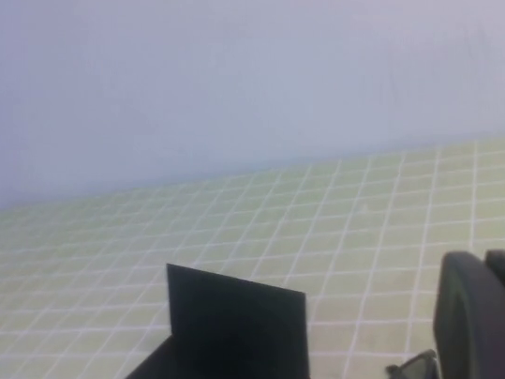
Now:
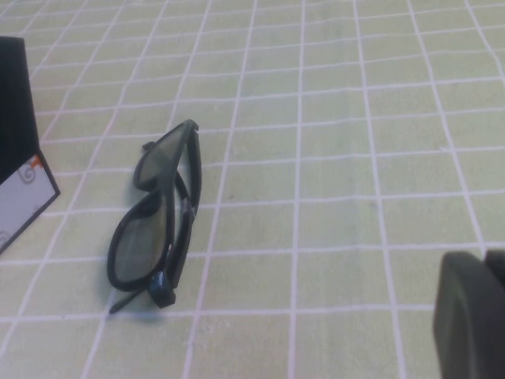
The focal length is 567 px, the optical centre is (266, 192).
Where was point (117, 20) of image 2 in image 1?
[348, 228]
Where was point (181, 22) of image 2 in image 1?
[404, 233]
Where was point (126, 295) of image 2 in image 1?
out of view
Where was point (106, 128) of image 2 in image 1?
[351, 343]
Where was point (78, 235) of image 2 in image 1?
out of view
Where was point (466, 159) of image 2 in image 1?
out of view
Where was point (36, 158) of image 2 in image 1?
out of view
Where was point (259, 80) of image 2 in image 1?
hidden
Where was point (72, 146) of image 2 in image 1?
[325, 361]
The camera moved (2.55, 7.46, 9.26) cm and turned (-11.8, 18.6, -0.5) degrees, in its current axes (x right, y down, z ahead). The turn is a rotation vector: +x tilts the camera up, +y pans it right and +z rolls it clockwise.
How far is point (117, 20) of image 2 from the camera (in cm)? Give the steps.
Same point in image 1: (348, 228)
Lens distortion: small
With the camera's turn undone = (348, 228) rotated by (11.8, -18.6, 0.5) degrees = (162, 109)
Parallax in y = 109 - 20 = 89 px
Pixels from centre = 109 - 192 = -83 px
Depth = (focal length * move down - pixels from centre * move ahead) / parallax = (567 * 7.46 - (-83) * 9.26) / 89 = (4229.82 - (-768.58)) / 89 = 4998.4 / 89 = 56.2 cm
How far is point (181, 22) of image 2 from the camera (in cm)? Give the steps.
Same point in image 1: (404, 233)
Lens distortion: small
With the camera's turn undone = (404, 233) rotated by (11.8, -18.6, 0.5) degrees = (217, 115)
Parallax in y = 115 - 22 = 93 px
Pixels from centre = 115 - 192 = -77 px
Depth = (focal length * move down - pixels from centre * move ahead) / parallax = (567 * 7.46 - (-77) * 9.26) / 93 = (4229.82 - (-713.02)) / 93 = 4942.84 / 93 = 53.1 cm
